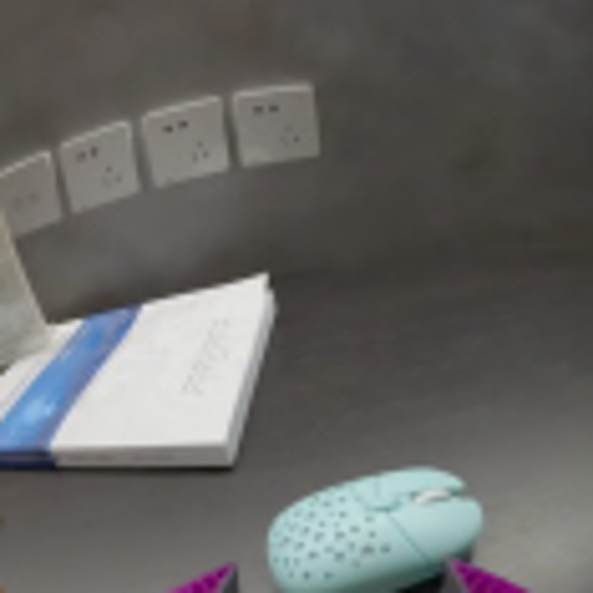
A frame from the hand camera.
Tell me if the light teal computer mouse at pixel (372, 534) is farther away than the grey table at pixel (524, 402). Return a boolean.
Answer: False
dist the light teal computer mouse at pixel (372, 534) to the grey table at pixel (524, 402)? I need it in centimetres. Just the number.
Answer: 17.0
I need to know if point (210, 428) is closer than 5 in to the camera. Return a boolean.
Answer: False
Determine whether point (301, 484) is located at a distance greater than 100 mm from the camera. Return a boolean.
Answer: True
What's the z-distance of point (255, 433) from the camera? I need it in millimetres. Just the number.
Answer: 289
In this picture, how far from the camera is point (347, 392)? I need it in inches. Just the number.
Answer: 12.5
